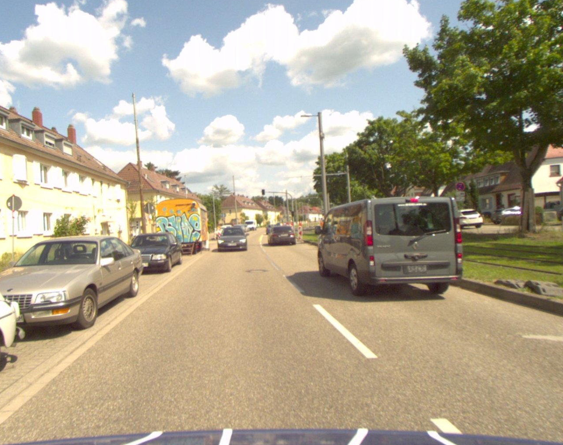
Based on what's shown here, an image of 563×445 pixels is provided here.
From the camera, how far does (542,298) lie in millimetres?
7327

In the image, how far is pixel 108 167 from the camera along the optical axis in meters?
37.0

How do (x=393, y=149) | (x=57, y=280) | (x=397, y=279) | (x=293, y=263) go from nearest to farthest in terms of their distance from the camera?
(x=57, y=280)
(x=397, y=279)
(x=293, y=263)
(x=393, y=149)

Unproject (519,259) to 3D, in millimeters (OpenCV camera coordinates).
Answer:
(7771, 1256, 14570)

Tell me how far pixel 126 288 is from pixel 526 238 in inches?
789

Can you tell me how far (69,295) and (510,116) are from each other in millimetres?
24128

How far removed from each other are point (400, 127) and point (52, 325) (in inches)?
1257

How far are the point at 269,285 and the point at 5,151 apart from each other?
16.4 metres

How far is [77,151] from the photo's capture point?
3217cm

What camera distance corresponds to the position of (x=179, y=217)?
21295 mm

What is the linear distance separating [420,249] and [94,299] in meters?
5.35

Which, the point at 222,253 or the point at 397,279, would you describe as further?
the point at 222,253

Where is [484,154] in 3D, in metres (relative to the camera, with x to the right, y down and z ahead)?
(12.24, -4.15, 26.81)

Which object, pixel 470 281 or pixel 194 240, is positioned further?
pixel 194 240

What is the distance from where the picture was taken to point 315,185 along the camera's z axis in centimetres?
6712

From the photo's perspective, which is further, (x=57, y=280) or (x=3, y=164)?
(x=3, y=164)

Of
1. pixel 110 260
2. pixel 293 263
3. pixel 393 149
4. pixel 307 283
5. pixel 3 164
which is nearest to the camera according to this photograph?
pixel 110 260

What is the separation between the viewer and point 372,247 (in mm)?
7146

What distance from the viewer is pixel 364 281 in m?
7.74

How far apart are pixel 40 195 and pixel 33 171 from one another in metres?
1.45

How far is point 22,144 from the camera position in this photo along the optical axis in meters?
20.2

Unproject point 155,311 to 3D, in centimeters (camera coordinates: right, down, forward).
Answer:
(-256, 178, 766)

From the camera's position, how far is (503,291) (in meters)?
8.19
